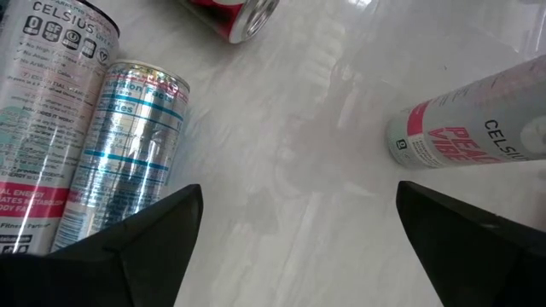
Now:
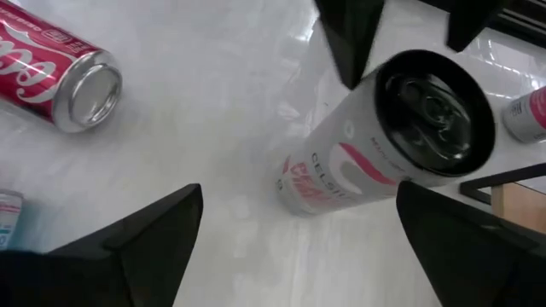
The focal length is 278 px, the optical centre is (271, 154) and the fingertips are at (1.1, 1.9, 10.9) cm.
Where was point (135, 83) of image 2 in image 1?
[285, 4]
